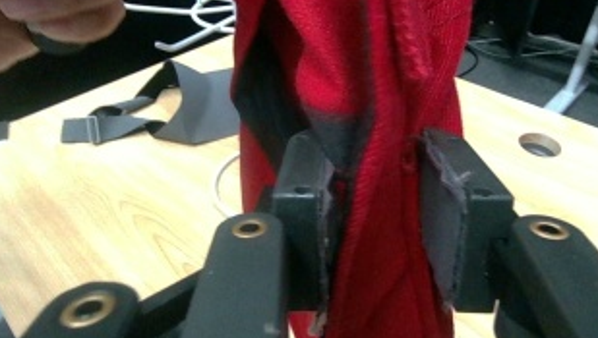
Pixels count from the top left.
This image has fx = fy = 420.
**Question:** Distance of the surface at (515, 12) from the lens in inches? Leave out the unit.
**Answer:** 65.9

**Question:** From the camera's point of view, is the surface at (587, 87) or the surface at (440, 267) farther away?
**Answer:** surface at (587, 87)

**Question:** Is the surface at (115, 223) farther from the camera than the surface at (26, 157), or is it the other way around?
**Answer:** surface at (26, 157)

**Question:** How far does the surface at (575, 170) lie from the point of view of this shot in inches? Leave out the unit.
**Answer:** 18.0

